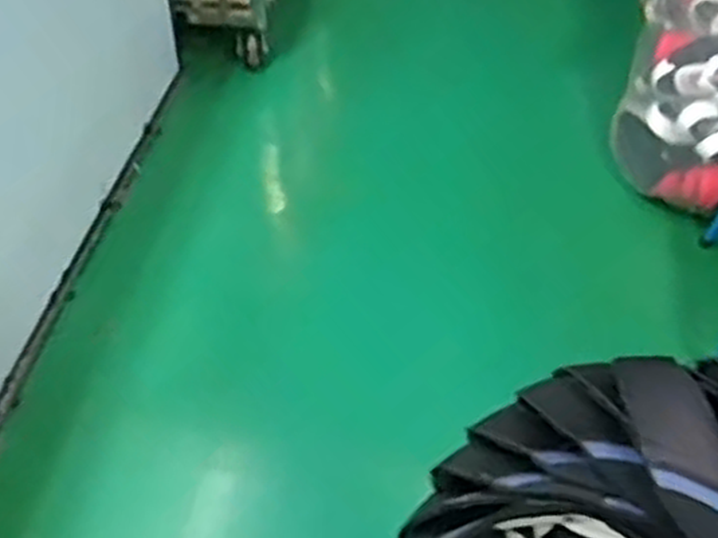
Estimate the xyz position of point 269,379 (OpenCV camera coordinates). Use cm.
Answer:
(-21.9, 26.7, 219.0)

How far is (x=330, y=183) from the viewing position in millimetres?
2372

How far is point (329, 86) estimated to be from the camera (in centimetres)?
240.8

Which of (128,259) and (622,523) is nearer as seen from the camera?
(622,523)

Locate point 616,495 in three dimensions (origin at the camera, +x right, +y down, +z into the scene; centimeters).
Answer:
(12.7, 11.2, 44.6)

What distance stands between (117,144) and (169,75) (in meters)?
0.255

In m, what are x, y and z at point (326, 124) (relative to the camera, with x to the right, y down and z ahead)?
(-0.085, -0.375, 2.384)

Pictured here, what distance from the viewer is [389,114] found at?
2.375 meters

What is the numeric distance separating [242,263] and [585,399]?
5.918 ft

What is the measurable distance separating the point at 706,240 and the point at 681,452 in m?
1.672

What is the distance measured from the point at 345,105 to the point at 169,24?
488 mm

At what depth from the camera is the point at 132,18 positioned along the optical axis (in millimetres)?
2090

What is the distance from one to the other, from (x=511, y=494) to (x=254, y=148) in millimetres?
1933

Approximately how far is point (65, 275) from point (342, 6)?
1049mm

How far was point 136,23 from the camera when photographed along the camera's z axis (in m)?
2.100

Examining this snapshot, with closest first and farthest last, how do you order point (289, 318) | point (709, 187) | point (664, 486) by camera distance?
1. point (664, 486)
2. point (709, 187)
3. point (289, 318)

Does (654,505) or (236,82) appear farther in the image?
(236,82)

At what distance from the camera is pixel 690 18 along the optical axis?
1930 mm

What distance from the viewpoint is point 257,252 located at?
7.441 feet

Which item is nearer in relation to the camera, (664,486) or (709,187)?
(664,486)

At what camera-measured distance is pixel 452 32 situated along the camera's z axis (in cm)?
237.1

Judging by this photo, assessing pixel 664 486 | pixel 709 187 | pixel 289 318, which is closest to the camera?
pixel 664 486

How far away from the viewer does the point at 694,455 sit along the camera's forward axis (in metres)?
0.447
